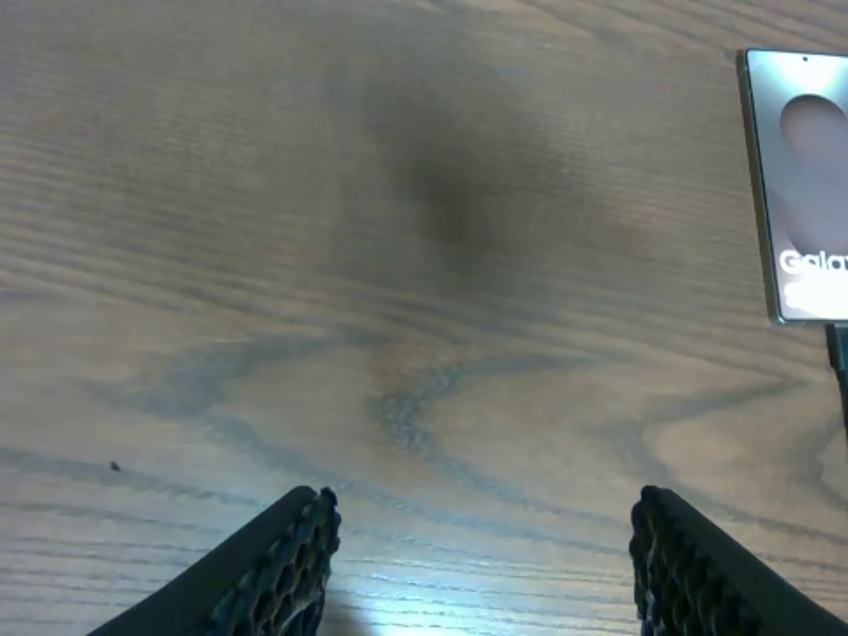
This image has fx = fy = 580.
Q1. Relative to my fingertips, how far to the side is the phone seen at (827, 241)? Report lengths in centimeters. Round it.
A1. 18 centimeters right

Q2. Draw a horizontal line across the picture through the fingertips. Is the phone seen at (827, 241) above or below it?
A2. above

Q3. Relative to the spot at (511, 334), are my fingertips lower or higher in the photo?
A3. lower

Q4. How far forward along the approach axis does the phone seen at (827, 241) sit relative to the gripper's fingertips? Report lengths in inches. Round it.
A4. 9 inches

